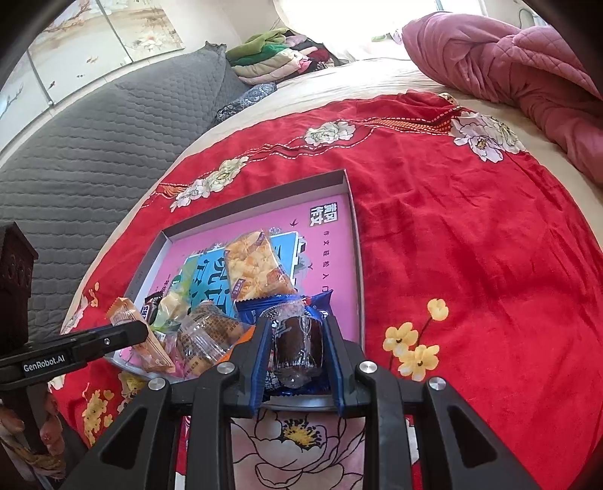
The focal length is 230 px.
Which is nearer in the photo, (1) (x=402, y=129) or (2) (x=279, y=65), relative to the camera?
(1) (x=402, y=129)

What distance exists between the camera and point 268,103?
0.839 metres

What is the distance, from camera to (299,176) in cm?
30.3

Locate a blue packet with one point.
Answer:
(257, 307)

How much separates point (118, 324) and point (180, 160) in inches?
32.38

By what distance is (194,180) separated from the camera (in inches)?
19.55

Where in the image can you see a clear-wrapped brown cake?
(297, 339)

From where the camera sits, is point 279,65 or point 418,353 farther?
point 279,65

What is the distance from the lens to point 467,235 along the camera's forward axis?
153mm

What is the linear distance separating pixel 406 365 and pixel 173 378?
18.4 cm

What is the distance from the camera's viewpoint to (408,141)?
0.848ft

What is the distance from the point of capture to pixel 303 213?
25.7cm

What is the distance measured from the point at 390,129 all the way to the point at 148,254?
41.9 cm

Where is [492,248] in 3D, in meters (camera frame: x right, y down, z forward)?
(0.157, -0.012, 0.138)

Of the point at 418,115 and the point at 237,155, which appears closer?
the point at 418,115

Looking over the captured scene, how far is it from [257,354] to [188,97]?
137.0 centimetres

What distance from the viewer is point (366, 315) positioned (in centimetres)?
15.9

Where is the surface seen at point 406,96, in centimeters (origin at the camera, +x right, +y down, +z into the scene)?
(19.4, -30.1, 30.2)

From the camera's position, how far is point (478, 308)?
0.424 feet
